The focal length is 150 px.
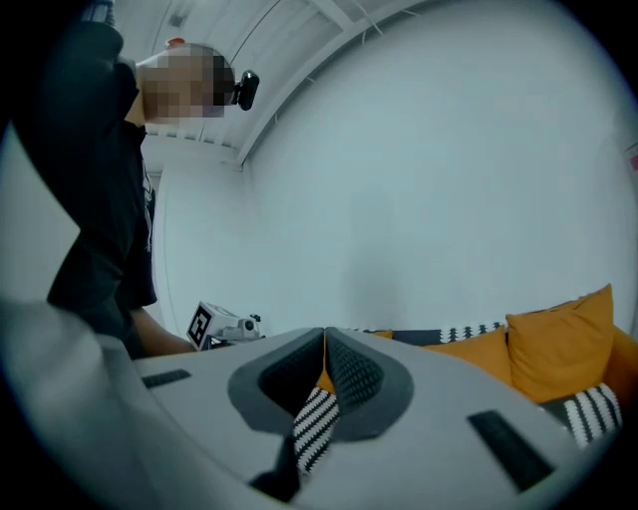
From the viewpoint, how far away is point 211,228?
1395 millimetres

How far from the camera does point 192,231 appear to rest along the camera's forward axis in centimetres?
125.0

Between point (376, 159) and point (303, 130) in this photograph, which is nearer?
point (376, 159)

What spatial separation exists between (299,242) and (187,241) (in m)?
1.169

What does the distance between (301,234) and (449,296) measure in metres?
0.984

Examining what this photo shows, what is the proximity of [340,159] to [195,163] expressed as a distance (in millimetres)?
1774

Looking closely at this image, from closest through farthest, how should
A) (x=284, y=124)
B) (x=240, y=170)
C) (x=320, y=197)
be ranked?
(x=320, y=197), (x=284, y=124), (x=240, y=170)

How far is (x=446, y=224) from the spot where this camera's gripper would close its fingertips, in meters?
0.702

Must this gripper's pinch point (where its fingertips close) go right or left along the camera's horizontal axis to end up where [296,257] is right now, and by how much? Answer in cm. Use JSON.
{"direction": "left", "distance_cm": 20.6}

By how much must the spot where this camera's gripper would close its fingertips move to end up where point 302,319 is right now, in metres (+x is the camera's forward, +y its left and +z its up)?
(1.057, 0.166, -0.484)

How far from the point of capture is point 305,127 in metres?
1.051

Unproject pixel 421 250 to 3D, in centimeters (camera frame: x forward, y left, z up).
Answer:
(61.3, -44.0, 1.4)

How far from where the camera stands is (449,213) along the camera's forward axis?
20.54 inches

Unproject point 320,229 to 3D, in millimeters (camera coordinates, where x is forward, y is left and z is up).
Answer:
(1000, 22, 161)

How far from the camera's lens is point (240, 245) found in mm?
1596

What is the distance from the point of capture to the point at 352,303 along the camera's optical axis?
863 millimetres

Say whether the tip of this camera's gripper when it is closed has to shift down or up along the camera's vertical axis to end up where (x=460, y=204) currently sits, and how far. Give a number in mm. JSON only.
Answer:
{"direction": "up", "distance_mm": 257}

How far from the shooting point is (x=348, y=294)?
0.879m

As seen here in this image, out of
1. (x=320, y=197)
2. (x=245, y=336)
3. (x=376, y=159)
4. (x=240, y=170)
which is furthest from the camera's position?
(x=240, y=170)

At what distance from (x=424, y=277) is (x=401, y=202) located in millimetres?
367

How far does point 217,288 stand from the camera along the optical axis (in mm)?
1322

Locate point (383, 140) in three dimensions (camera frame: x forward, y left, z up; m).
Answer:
(0.674, -0.322, 0.612)

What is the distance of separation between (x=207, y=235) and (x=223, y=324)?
1589 millimetres

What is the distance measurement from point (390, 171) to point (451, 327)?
801mm

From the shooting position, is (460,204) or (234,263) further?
(234,263)

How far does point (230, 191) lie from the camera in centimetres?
161.7

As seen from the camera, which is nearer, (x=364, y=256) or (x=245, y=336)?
(x=245, y=336)
